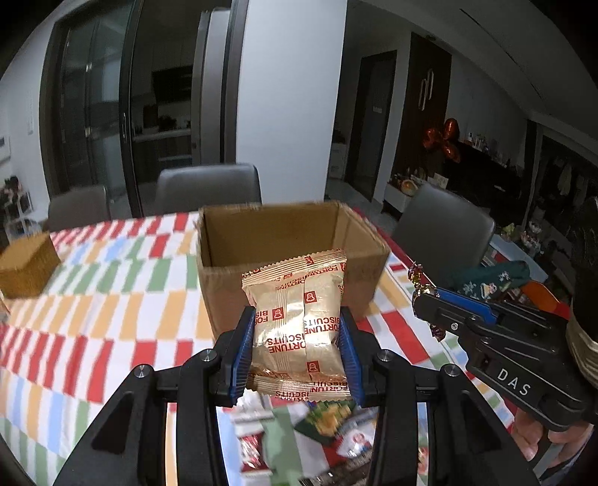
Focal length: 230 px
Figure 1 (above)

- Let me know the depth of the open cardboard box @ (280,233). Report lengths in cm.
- 37.8 centimeters.
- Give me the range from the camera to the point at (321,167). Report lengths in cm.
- 142.1 centimeters.
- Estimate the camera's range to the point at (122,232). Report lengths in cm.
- 51.5 centimeters.
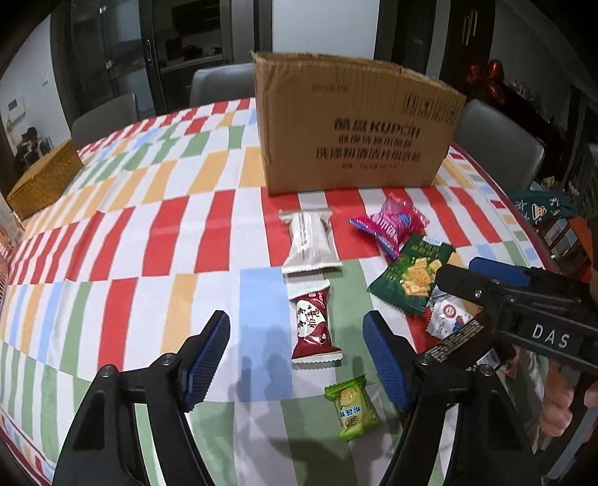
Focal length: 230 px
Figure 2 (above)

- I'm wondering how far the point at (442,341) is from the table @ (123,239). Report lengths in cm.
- 33.7 centimeters.
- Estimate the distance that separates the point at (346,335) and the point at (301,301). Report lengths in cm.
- 4.4 centimeters.
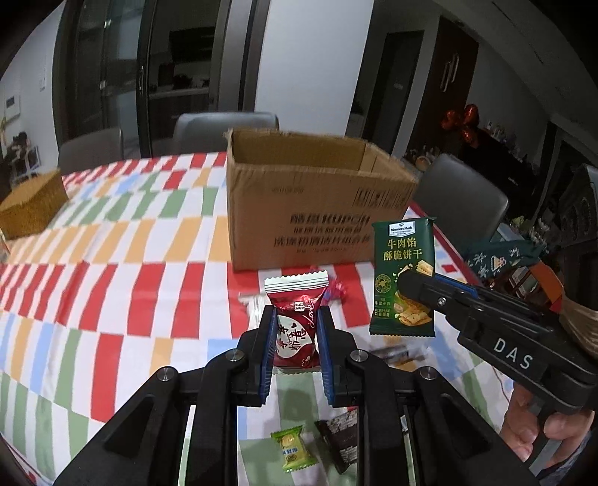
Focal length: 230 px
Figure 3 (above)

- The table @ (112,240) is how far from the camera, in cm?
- 30.2 centimeters.
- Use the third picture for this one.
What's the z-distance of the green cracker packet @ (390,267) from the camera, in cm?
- 15.8 centimeters.
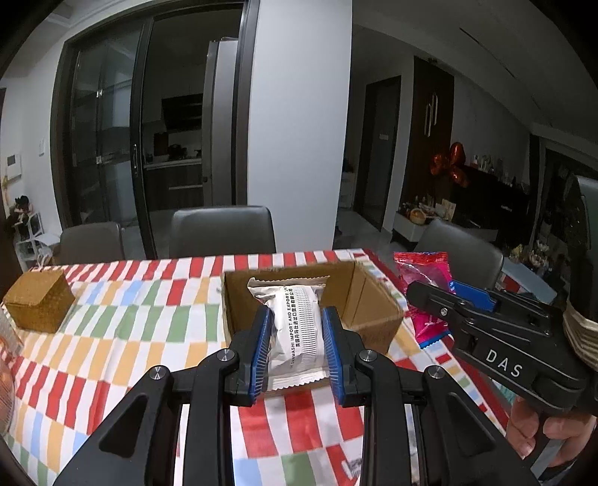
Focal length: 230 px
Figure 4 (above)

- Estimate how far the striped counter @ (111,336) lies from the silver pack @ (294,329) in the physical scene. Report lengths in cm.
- 47.5 centimeters.
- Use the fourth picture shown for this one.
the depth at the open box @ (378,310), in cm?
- 34.1 centimeters.
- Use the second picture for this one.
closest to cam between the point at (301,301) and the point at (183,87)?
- The point at (301,301).
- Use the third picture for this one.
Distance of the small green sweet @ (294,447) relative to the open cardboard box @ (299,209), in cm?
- 23.6 centimeters.
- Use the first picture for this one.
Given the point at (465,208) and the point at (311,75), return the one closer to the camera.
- The point at (465,208).
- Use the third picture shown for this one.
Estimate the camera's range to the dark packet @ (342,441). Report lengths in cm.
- 15.3 centimeters.
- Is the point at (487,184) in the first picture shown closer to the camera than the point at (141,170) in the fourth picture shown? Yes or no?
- No.
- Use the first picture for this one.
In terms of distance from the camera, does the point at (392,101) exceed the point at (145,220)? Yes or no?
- Yes.
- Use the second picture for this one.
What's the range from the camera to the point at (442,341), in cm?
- 14.1 centimeters.
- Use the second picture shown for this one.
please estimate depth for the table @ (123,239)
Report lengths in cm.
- 21.7 centimeters.
